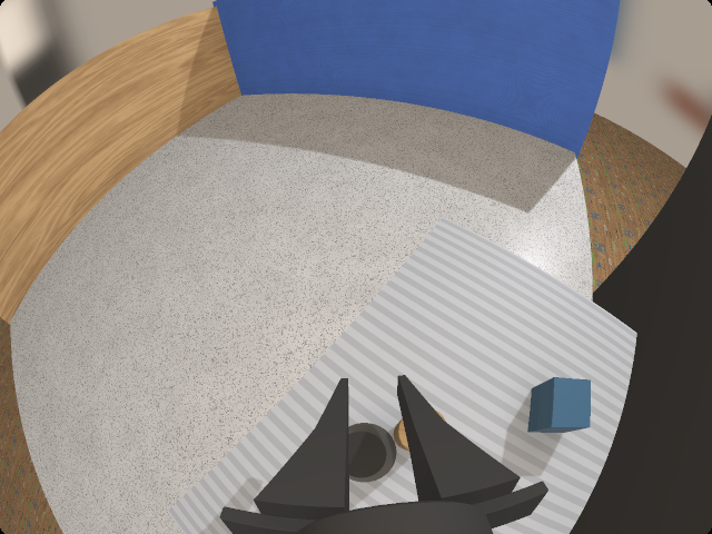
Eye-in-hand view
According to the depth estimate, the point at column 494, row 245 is 34.3 cm from the camera.
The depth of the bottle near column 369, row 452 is 13.7 cm.
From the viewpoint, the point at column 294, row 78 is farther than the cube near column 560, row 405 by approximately 58.1 cm.
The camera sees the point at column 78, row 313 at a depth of 33.5 cm.
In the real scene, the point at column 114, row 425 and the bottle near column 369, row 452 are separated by 35.8 cm, point to point.
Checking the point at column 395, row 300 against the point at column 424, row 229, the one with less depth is the point at column 395, row 300.
